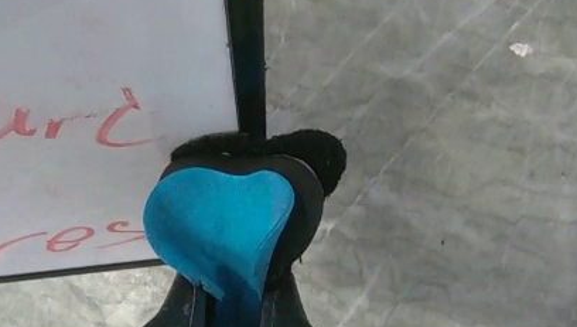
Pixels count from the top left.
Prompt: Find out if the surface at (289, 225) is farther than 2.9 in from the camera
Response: Yes.

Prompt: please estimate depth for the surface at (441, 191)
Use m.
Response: 0.199 m.

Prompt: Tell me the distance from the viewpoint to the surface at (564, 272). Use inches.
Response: 7.7 in.

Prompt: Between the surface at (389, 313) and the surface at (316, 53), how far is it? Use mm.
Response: 90 mm.

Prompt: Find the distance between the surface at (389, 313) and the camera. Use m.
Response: 0.205 m.

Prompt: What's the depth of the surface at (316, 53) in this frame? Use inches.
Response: 7.9 in.

